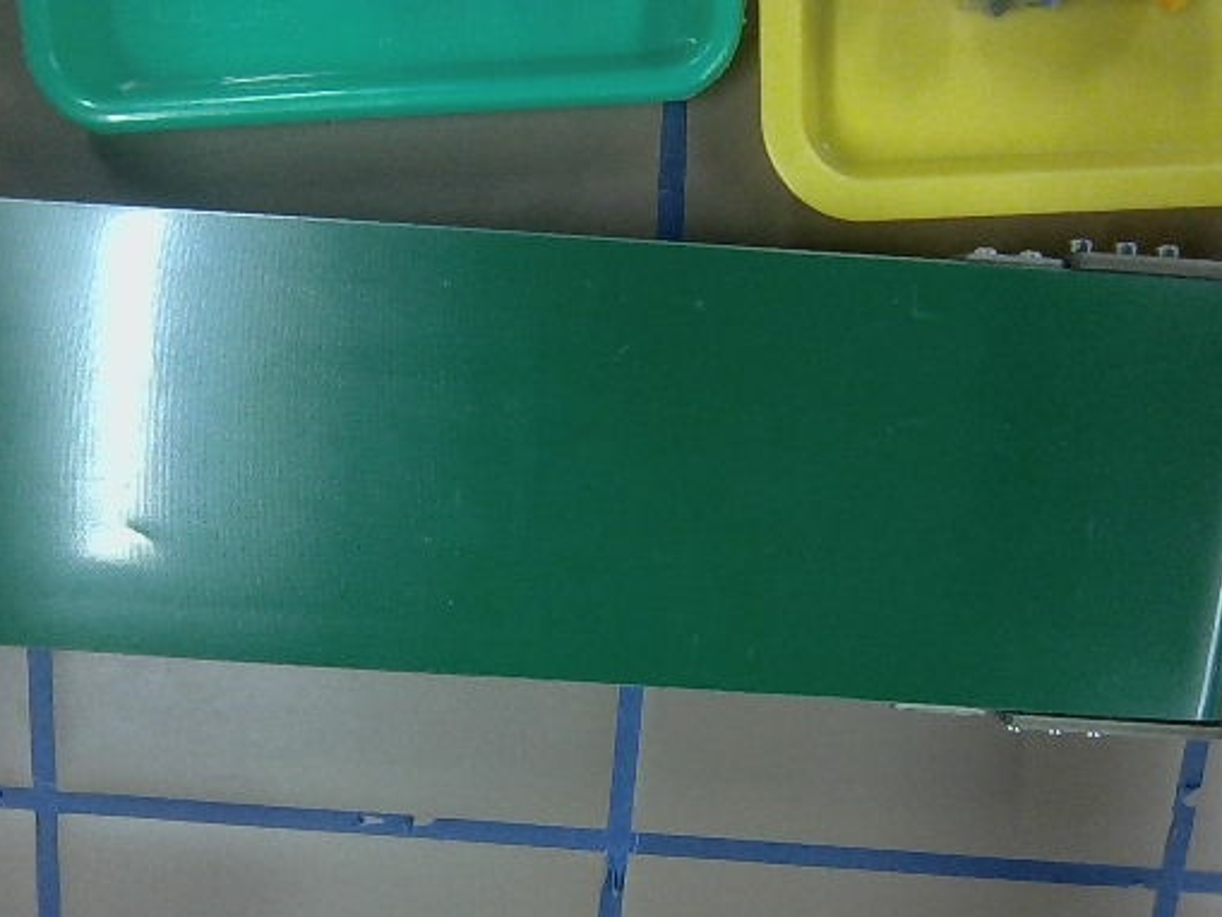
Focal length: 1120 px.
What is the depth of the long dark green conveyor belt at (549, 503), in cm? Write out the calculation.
True span ≈ 14.6 cm
Opposite edges: (538, 675), (568, 239)
Span in the image = √((568 − 538)² + (675 − 239)²) = 437 px
Distance = focal length × true span / span in the image = 1120 × 14.6 / 437 = 37.4 cm
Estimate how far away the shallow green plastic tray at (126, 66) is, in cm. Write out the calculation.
True span ≈ 24.3 cm
Opposite edges: (30, 66), (723, 66)
Span in the image = 723 − 30 = 693 px
Distance = focal length × true span / span in the image = 1120 × 24.3 / 693 = 39.3 cm
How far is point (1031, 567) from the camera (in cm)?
38.0
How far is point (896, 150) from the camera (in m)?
0.415
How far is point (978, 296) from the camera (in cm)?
36.1
